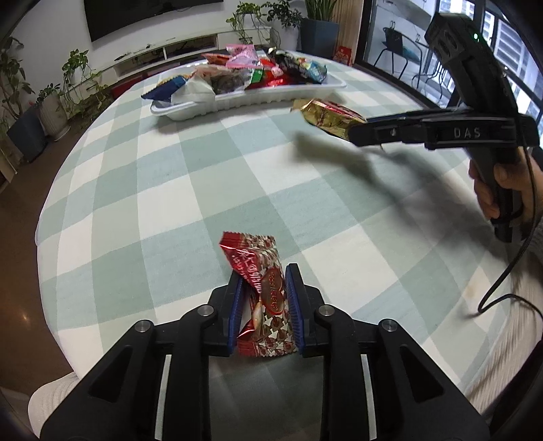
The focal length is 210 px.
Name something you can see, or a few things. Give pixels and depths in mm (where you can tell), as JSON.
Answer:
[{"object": "black cable", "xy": [498, 281]}, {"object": "red patterned snack packet", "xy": [262, 288], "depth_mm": 101}]

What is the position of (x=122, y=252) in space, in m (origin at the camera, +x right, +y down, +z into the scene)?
(-0.121, 0.029, 0.146)

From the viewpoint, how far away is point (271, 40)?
5.504 ft

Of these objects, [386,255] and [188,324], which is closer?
[188,324]

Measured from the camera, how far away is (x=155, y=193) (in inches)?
7.12

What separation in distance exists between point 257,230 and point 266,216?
0.014m

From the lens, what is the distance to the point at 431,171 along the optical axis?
20.7 cm

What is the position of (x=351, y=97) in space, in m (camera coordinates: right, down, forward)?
(0.153, -0.215, 0.306)

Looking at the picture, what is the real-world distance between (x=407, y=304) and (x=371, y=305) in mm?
33

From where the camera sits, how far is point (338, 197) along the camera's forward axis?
0.178 meters

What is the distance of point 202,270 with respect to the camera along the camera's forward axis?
141mm

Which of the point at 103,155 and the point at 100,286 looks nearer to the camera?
the point at 100,286

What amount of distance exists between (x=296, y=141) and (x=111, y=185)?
217 mm

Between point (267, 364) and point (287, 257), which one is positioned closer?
point (267, 364)

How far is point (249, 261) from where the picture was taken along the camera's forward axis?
105 millimetres

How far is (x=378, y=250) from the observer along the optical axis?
0.149 metres

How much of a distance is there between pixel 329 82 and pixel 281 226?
0.915ft

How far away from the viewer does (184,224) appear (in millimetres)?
162
